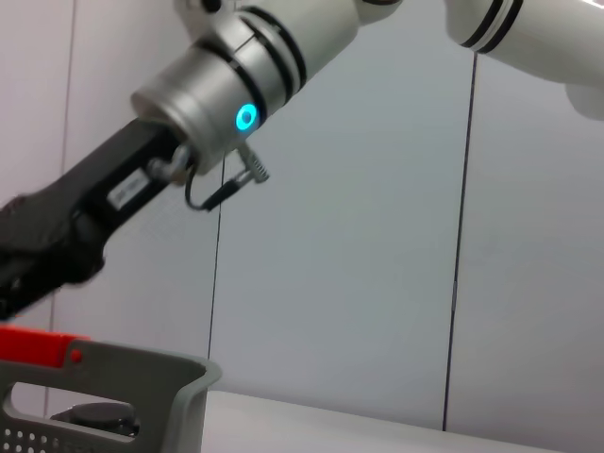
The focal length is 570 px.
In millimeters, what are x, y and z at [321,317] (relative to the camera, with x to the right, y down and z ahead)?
(40, 136, 894)

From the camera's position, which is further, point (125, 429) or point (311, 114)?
point (311, 114)

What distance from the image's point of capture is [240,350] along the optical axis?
0.93 meters

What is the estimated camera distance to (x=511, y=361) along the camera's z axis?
2.664 feet

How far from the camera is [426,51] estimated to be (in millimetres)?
866

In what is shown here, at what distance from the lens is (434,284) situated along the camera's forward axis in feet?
2.78

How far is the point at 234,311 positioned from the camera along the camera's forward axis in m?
0.94

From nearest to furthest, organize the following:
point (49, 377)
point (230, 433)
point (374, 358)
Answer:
1. point (49, 377)
2. point (230, 433)
3. point (374, 358)

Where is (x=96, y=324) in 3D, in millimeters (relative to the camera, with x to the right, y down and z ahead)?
(-227, 107, 661)

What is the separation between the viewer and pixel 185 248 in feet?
2.78

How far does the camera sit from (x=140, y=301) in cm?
74.4

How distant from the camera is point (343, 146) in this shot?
894mm

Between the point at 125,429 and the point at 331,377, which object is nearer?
the point at 125,429

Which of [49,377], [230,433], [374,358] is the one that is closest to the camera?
[49,377]

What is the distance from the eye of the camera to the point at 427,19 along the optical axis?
0.87 meters

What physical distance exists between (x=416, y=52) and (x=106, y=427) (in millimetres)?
685

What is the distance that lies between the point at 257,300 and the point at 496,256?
371mm

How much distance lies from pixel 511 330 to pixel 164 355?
1.921 ft

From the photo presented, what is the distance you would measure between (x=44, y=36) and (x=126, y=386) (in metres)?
0.36

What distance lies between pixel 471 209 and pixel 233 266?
0.38 meters

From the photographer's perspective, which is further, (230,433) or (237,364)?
(237,364)

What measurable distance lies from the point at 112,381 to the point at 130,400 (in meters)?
0.02

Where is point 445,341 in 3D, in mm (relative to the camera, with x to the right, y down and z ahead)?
(219, 161, 840)
